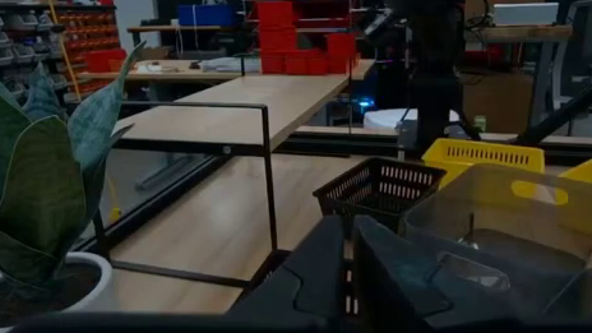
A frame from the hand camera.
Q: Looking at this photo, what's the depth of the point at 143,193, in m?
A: Roughly 0.581 metres.
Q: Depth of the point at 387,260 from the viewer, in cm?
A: 7.8 centimetres.
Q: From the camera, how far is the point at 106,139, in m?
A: Its depth is about 0.279 metres.
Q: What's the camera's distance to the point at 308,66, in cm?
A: I'd estimate 210.2 centimetres.
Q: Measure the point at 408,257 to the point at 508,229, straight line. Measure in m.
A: Roughly 0.456 metres in a straight line.
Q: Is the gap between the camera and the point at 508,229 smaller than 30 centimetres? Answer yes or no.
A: no
